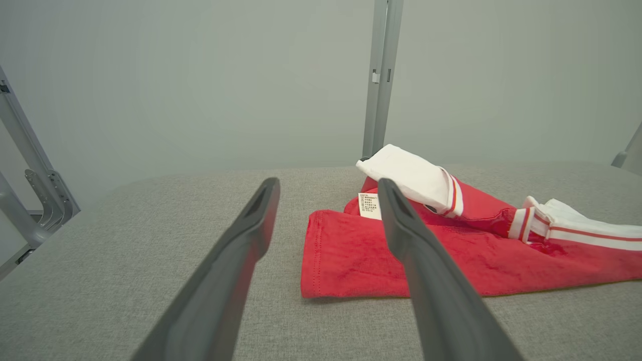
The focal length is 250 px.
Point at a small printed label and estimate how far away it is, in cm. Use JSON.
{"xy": [368, 198], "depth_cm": 28.1}
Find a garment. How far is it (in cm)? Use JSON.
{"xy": [524, 249], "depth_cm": 24.0}
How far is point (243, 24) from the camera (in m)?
0.586
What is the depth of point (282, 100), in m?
0.682
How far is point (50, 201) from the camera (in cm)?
74.1
